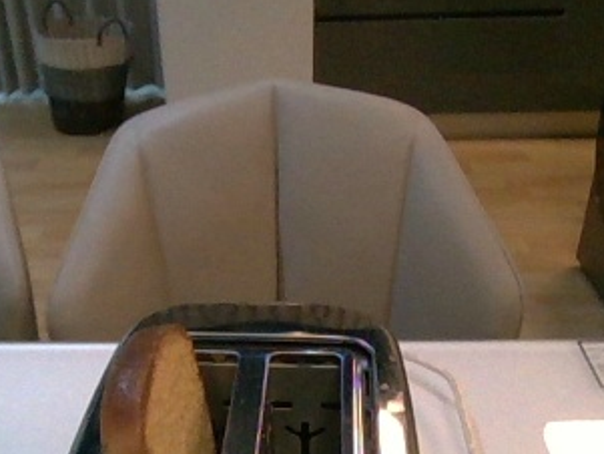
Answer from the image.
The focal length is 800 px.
Q: Judging from the image, how far is the surface at 478,418 from the surface at 354,322?
A. 43.3 centimeters
B. 27.3 centimeters
A: B.
Q: i need the depth for the surface at 187,113
A. 141.8 centimeters
B. 90.8 centimeters
C. 58.2 centimeters
D. 221.5 centimeters
A: B.
Q: What is the distance between the camera and the surface at 438,232?
A. 50.8 centimeters
B. 29.5 centimeters
C. 17.2 centimeters
D. 87.4 centimeters
A: D.
Q: Can you tell how far the surface at 354,322 is from the camera?
A. 84.1 centimeters
B. 317.3 centimeters
C. 43.3 centimeters
D. 163.4 centimeters
A: C.
Q: What distance separates the surface at 279,342 from the camera?
A. 20.4 centimeters
B. 41.8 centimeters
A: B.
Q: Camera distance of the surface at 207,432?
A. 38.8 centimeters
B. 6.3 centimeters
C. 21.2 centimeters
D. 11.6 centimeters
A: A.
Q: i need the depth for the surface at 478,418
A. 29.1 centimeters
B. 43.6 centimeters
C. 19.4 centimeters
D. 65.5 centimeters
A: D.
Q: Give me the range from the camera to the surface at 494,384.
A. 33.1 centimeters
B. 69.7 centimeters
A: B.
